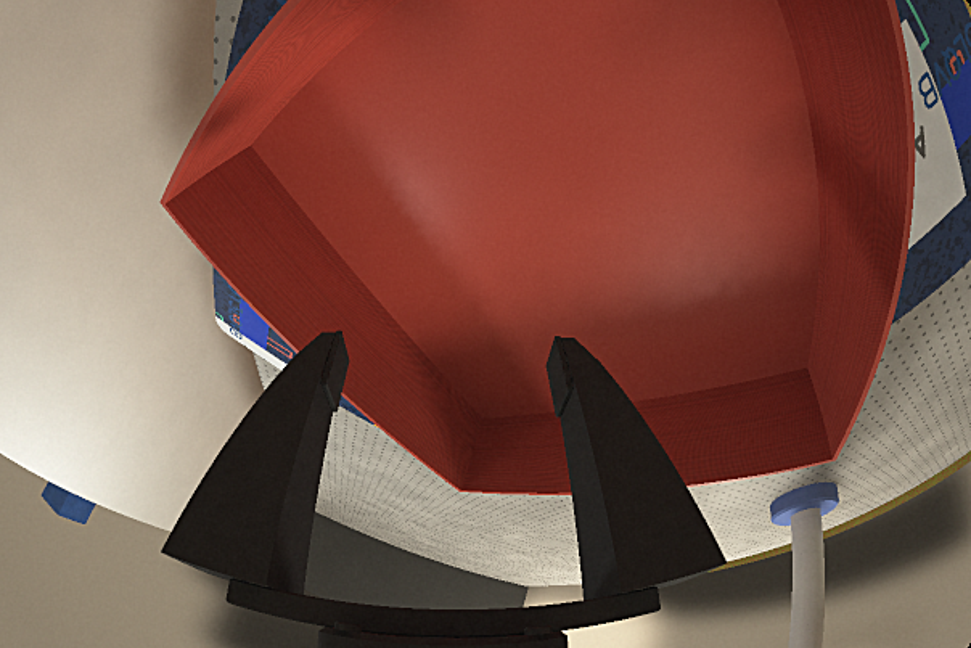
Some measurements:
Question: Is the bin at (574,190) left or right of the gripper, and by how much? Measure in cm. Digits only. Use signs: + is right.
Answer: 5.1

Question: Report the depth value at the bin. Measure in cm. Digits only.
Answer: 14.4

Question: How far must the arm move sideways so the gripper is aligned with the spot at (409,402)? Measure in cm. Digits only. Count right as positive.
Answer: -2.7

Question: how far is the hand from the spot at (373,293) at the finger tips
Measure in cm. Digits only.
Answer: 12.2

